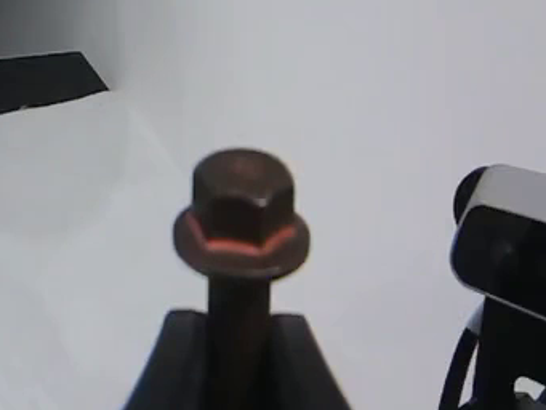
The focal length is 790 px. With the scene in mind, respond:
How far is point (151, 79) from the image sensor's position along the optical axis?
23.87 inches

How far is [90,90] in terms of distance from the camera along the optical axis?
0.641m

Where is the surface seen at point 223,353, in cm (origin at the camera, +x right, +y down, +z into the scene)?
(-0.6, 1.9, 10.1)

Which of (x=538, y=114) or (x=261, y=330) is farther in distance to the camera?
(x=538, y=114)

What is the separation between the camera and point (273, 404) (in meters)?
0.104

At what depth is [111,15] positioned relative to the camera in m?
0.615

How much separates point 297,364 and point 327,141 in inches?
17.43

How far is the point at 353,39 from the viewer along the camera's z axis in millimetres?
517

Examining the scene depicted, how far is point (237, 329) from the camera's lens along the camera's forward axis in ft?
0.329

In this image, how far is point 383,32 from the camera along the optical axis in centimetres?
50.5

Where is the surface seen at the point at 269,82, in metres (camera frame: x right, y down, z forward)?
(-0.002, -0.087, 0.554)

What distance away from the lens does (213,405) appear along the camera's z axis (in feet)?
0.341

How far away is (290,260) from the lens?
0.098m

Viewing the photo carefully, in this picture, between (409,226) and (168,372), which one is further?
(409,226)

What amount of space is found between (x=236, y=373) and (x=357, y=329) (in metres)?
0.458

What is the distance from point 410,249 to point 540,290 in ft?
1.035

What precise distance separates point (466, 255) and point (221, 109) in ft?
1.251

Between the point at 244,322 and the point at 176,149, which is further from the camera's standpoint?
the point at 176,149

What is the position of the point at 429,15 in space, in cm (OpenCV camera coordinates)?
(9.7, -11.7, 48.8)

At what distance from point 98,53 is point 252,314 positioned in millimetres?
564

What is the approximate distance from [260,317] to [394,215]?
43.1 cm
